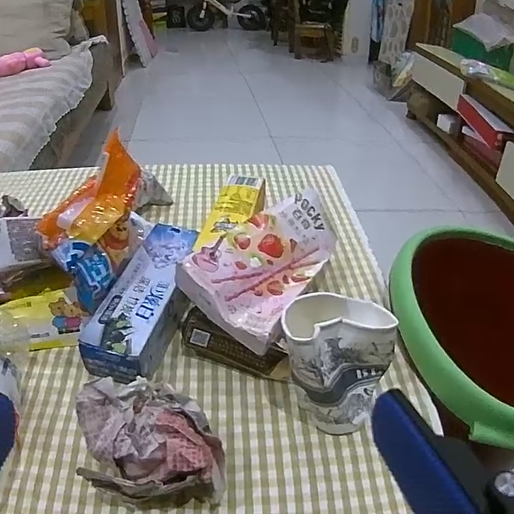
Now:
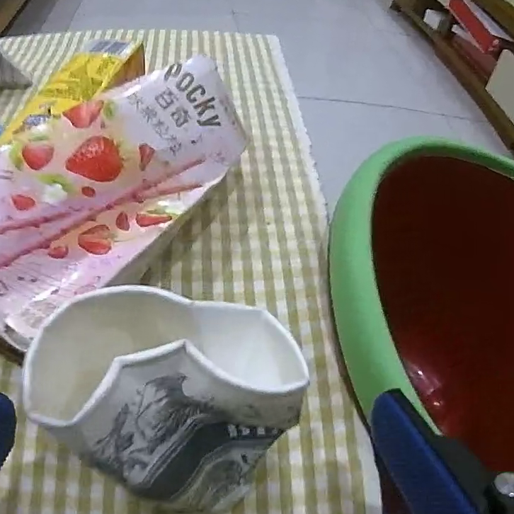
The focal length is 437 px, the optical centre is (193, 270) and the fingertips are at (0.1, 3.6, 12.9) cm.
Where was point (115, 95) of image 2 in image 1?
[272, 212]
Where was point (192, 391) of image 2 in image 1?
[344, 344]
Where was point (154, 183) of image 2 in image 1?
[297, 260]
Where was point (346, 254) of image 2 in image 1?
[403, 301]
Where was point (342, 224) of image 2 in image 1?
[396, 284]
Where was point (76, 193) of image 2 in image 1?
[264, 263]
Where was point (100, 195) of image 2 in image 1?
[275, 265]
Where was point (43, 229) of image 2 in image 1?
[251, 280]
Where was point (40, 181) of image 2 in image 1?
[247, 255]
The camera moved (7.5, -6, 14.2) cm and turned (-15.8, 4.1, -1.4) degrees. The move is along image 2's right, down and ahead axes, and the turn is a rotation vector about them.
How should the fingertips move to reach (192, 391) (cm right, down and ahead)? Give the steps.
Match in image 1: (344, 344)
Lens distortion: small
Corrected for the turn = (344, 344) rotated by (15.8, -4.1, 1.4) degrees = (308, 225)
Parallax in y = 225 - 391 = -166 px
Pixels from centre = 225 - 270 = -45 px
Depth = (focal length * move down - pixels from centre * move ahead) / parallax = (437 * (-6) - (-45) * 14.2) / (-166) = (-2622 - (-639)) / (-166) = -1983 / (-166) = 11.9 cm
Right of the camera = (x - centre x) * depth / focal length = (192 - 193) * 11.9 / 437 = 0.0 cm
Down from the camera = (y - centre y) * depth / focal length = (391 - 270) * 11.9 / 437 = 3.3 cm
Offset = (right, down, depth) - fingertips = (0.0, 3.3, 11.9) - (0.1, 3.6, 12.9) = (-0.1, -0.3, -1.0) cm
Between the fingers? yes
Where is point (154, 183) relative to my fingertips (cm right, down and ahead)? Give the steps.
Match in image 1: (297, 260)
Lens distortion: small
Corrected for the turn = (297, 260) rotated by (15.8, -4.1, 1.4) degrees = (270, 139)
Parallax in x = 270 - 154 = 116 px
Pixels from centre = 270 - 193 = 77 px
Depth = (focal length * move right - pixels from centre * move ahead) / parallax = (437 * 7.5 - 77 * 14.2) / 116 = (3277.5 - 1093.4) / 116 = 2184.1 / 116 = 18.8 cm
Right of the camera = (x - centre x) * depth / focal length = (154 - 193) * 18.8 / 437 = -1.7 cm
Down from the camera = (y - centre y) * depth / focal length = (183 - 270) * 18.8 / 437 = -3.7 cm
Offset = (right, down, depth) - fingertips = (-1.7, -3.7, 18.8) - (0.1, 3.6, 12.9) = (-1.8, -7.3, 5.9) cm
Between the fingers? no
